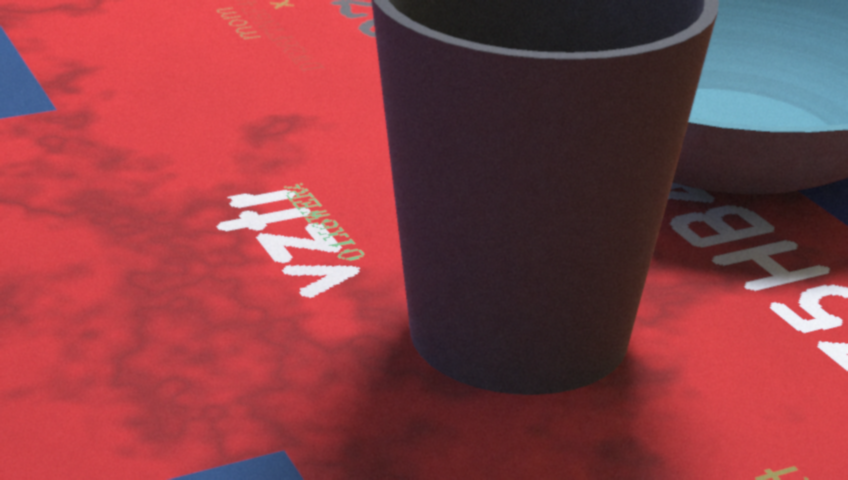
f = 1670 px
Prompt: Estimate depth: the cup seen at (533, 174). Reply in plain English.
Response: Looks like 35.0 cm.

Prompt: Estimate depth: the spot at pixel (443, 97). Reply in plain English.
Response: Estimated at 34.8 cm.

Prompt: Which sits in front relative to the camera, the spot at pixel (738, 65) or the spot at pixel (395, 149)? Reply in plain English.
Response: Should be the spot at pixel (395, 149).

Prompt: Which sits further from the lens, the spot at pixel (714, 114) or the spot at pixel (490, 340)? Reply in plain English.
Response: The spot at pixel (714, 114) is the more distant one.

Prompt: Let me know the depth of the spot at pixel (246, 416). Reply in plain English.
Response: 37.6 cm, roughly.

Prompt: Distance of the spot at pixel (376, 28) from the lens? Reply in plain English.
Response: 36.3 cm, roughly.

